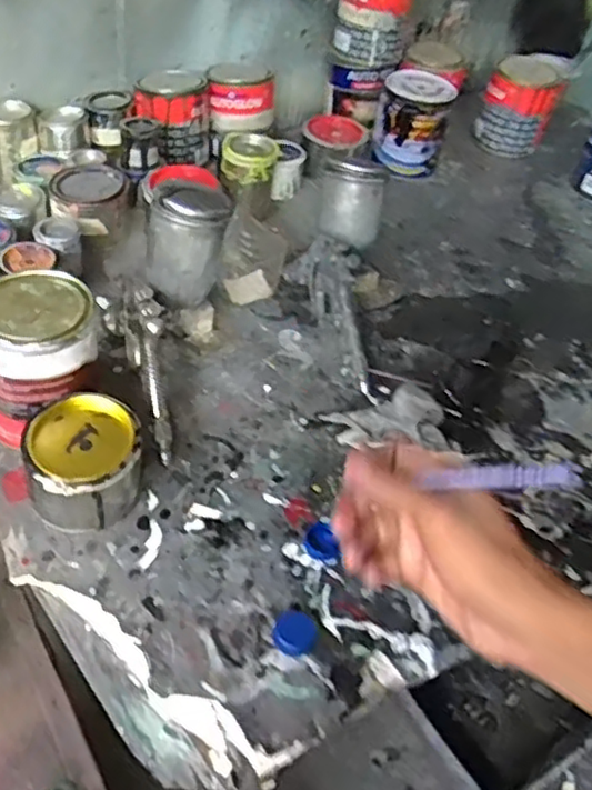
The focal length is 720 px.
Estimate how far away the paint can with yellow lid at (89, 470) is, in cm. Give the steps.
Edges: (82, 393), (82, 532)
True size ≈ 12.1 cm
Apparent size = 532 − 393 = 139 px
Depth = focal length × true size / apparent size = 720 × 12.1 / 139 = 62.7 cm
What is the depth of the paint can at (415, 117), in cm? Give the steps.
Edges: (427, 71), (394, 174)
True size ≈ 17.1 cm
Apparent size = √((427 − 394)² + (174 − 71)²) = 108 px
Depth = focal length × true size / apparent size = 720 × 17.1 / 108 = 114.0 cm
